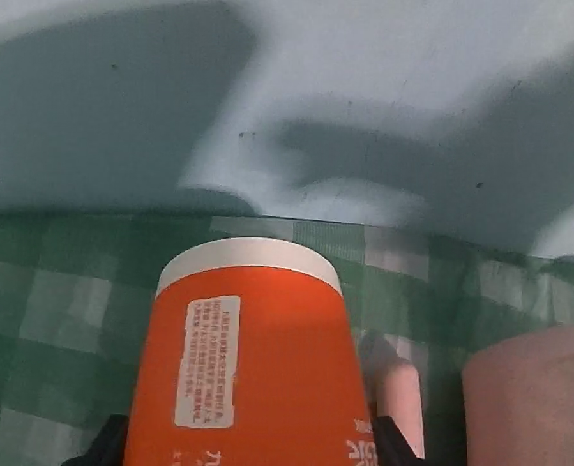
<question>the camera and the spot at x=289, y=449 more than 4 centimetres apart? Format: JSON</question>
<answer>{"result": true}</answer>
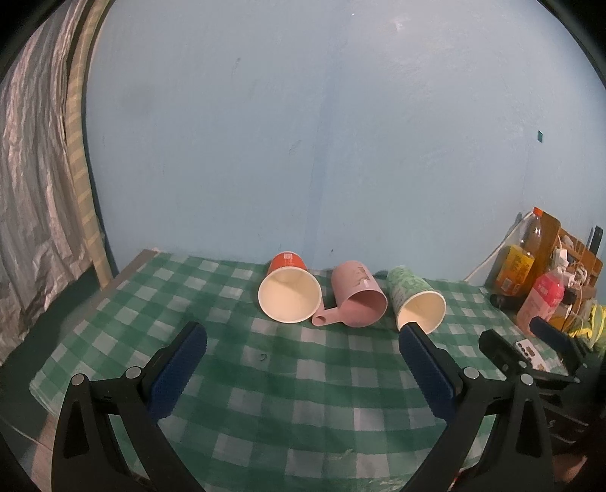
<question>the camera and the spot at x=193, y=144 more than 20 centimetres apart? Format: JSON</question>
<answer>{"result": true}</answer>
